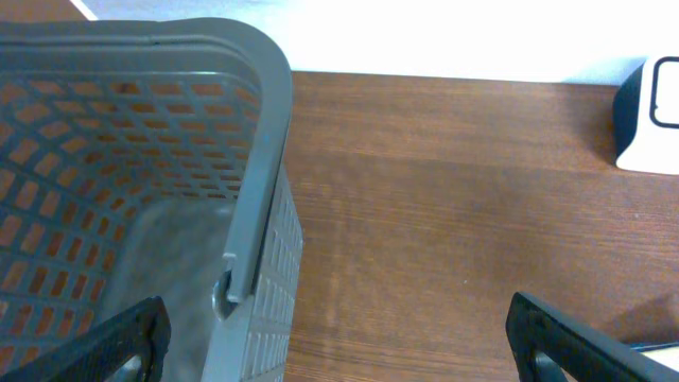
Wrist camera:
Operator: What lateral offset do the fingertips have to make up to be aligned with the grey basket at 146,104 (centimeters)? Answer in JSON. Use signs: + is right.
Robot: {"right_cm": -18.6}
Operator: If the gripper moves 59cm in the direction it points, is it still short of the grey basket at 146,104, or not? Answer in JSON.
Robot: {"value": false}
